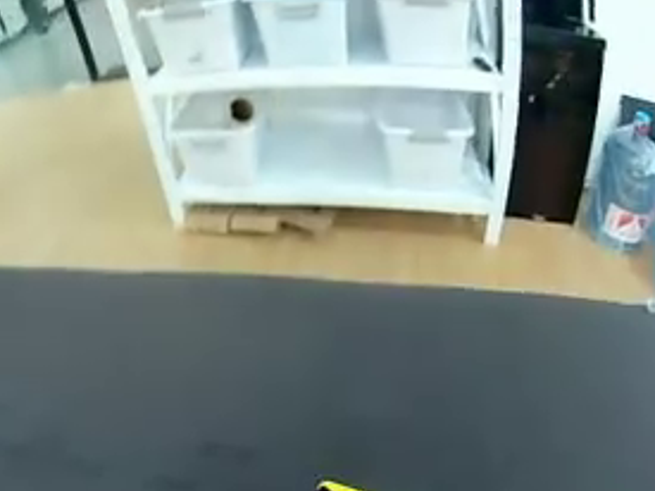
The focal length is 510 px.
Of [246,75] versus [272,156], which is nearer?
[246,75]

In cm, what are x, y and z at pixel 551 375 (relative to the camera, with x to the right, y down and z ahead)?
(18.9, 9.3, 37.4)

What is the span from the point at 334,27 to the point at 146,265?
98.8cm

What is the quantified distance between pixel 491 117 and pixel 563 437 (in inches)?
54.50

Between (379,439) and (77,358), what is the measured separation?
0.265 meters

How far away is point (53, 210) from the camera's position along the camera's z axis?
194.0cm

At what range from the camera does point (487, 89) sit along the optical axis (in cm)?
134.9

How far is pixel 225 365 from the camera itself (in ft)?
1.265

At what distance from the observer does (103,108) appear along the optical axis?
9.270ft

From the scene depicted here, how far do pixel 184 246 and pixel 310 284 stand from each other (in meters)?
1.323

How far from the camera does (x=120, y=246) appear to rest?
1712mm

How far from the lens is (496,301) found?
0.437 metres

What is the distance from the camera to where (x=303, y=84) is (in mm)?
1398

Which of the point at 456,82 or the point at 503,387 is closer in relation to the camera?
the point at 503,387

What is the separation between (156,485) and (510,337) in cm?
30.4

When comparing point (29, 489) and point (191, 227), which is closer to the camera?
point (29, 489)

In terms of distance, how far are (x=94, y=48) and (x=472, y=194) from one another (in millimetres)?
2810

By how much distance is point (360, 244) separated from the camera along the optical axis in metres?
1.654

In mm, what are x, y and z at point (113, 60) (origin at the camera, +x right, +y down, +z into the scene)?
(-1393, -1344, 3149)

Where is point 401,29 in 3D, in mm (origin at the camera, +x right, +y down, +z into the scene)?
(241, -585, 1302)

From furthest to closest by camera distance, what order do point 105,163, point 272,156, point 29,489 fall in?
point 105,163, point 272,156, point 29,489

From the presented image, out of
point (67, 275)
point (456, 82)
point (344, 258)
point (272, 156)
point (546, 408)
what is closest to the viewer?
point (546, 408)

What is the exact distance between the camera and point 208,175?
64.27 inches
